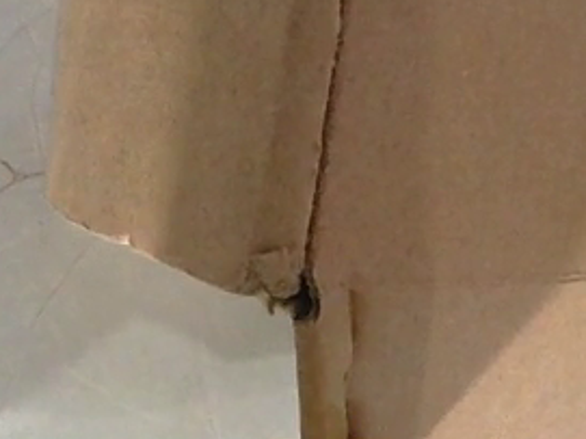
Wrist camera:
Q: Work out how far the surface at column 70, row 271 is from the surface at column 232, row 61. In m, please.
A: 0.053 meters.
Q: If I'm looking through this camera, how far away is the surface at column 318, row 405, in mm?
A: 82 millimeters.
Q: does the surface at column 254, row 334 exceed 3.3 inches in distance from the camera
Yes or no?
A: Yes.
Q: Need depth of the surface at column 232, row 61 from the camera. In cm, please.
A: 7.4 centimeters.
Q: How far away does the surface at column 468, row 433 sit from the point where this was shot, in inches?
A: 4.1 inches.
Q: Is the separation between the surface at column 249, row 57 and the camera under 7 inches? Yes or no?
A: Yes.
